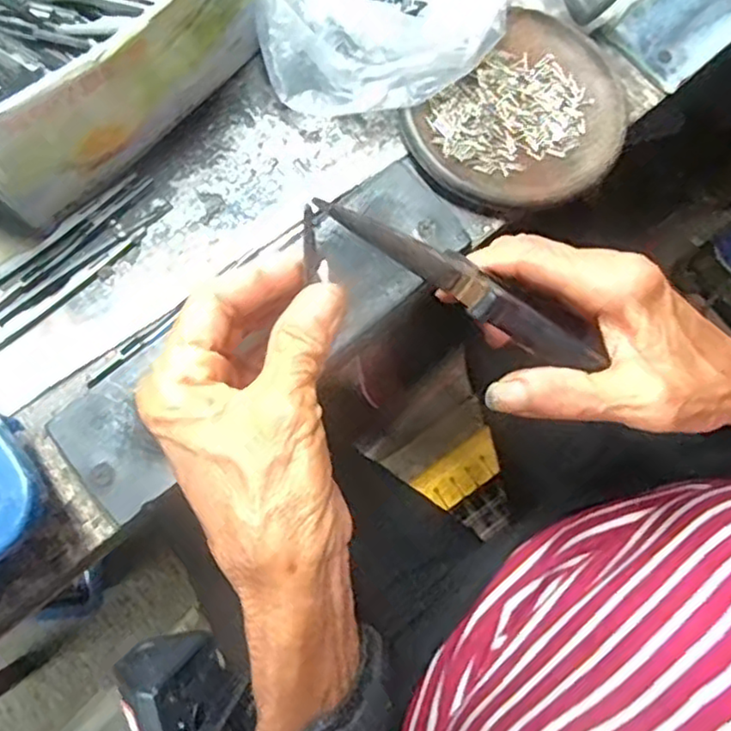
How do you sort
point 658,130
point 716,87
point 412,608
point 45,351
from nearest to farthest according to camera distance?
1. point 45,351
2. point 412,608
3. point 658,130
4. point 716,87

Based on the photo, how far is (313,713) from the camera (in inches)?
8.41

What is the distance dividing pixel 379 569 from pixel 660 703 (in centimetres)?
19.1

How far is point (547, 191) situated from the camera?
34.3cm

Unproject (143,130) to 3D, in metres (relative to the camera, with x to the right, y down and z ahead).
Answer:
(-0.111, -0.117, 0.314)

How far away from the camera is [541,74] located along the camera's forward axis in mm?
359

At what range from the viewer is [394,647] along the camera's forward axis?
0.411 m

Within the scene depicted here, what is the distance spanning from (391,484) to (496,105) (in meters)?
0.255

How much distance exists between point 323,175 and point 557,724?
10.52 inches

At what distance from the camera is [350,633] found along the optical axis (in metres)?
0.232

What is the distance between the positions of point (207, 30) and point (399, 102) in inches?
3.97

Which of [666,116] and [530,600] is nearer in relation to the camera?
[530,600]

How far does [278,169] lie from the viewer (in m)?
0.340

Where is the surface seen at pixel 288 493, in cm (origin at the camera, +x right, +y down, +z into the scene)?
(-2.4, 3.8, 20.2)

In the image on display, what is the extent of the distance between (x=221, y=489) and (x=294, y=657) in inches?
2.12

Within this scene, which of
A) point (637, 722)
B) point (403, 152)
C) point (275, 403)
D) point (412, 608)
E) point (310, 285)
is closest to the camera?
point (275, 403)

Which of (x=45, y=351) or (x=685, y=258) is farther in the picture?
(x=685, y=258)

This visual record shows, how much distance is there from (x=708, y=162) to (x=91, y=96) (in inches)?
41.36

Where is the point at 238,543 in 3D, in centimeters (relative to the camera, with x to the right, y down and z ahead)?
(-3.8, 5.2, 19.9)

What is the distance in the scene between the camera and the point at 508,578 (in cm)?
36.9

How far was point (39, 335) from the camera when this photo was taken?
1.022ft

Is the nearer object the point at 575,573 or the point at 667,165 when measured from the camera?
the point at 575,573

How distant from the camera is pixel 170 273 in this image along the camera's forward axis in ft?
1.068
